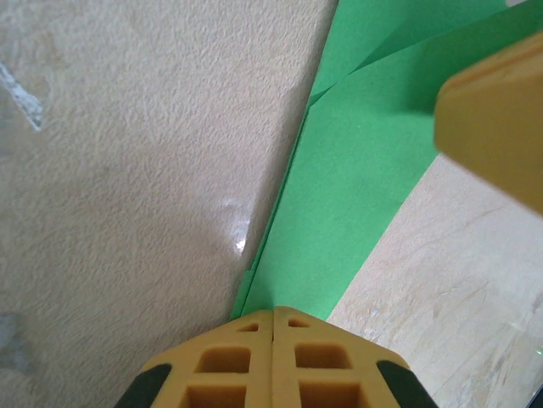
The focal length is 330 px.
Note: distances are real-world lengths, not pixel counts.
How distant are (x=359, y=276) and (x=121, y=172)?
83 mm

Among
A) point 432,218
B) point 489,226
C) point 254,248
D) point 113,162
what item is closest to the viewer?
point 113,162

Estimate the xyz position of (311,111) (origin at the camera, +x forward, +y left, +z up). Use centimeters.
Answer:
(8.4, -1.1, 2.3)

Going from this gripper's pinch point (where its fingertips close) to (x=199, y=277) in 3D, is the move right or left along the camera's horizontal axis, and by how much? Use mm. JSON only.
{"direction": "left", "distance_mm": 17}

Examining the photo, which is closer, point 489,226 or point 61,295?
point 61,295

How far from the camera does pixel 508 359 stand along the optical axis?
0.229m

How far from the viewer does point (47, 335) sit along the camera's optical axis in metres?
0.064

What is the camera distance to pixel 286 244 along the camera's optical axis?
9.0 cm

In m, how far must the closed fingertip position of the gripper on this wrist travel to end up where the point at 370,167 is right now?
0.054

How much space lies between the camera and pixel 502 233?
0.561ft

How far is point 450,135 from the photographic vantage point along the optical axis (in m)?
0.082

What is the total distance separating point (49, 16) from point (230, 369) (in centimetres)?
7.5

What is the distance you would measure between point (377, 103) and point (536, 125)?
0.039 metres

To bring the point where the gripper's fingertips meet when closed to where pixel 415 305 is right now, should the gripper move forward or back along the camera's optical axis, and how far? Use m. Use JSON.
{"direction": "forward", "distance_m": 0.045}

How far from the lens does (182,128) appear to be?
0.068m

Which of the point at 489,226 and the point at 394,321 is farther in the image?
the point at 489,226

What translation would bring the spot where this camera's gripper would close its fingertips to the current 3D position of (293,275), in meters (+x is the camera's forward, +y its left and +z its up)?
(0.001, -0.006, 0.013)

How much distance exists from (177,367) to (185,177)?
38 millimetres

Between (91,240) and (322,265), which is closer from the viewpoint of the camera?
(91,240)

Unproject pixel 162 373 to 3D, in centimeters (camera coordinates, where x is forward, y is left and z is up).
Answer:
(6.1, 2.0, -3.2)

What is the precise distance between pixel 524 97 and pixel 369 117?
3.7cm

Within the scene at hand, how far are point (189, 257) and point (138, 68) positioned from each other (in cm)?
4.1

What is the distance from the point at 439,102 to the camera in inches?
3.24

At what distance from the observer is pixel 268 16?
0.073 meters

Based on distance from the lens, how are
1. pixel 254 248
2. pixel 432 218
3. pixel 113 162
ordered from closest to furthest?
1. pixel 113 162
2. pixel 254 248
3. pixel 432 218

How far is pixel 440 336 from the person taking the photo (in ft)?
0.524

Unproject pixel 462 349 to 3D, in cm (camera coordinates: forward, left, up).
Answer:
(17.9, -10.7, -8.1)
